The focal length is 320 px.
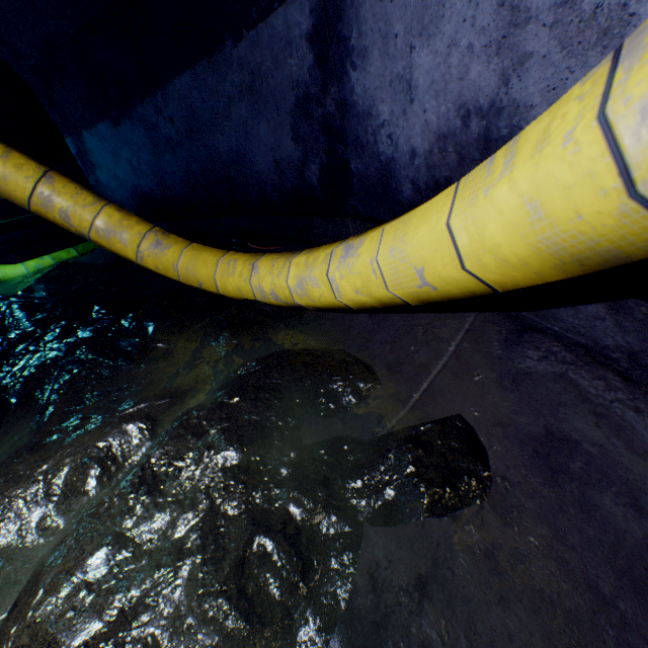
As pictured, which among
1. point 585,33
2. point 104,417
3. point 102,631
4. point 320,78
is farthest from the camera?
point 320,78

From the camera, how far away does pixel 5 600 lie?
117 cm

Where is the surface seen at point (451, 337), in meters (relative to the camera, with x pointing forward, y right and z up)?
(1.62, 0.63, -0.07)

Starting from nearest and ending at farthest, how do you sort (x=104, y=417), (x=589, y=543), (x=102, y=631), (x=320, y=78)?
(x=589, y=543)
(x=102, y=631)
(x=104, y=417)
(x=320, y=78)

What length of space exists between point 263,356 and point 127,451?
2.79 ft

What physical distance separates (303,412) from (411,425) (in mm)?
571

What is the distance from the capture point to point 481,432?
1236mm

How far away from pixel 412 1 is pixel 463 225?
139 cm

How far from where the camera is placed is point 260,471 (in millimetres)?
1370

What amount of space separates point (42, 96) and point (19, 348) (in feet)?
16.3

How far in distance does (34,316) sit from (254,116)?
3.60 meters

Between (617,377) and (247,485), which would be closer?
(617,377)

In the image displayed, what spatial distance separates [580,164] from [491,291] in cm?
49

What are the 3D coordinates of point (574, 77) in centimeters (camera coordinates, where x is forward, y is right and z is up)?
(107, 82, 81)

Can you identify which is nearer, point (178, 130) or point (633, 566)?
point (633, 566)

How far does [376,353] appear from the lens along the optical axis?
1.86 m

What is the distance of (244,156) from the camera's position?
3805 mm

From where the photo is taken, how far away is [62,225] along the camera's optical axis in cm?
288

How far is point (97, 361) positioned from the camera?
2.31 metres

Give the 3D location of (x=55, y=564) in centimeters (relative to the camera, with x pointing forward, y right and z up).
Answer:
(112, -93, -83)

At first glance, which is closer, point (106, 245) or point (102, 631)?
point (102, 631)

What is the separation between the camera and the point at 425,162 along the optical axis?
6.13 ft

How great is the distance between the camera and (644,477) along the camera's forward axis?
89 centimetres
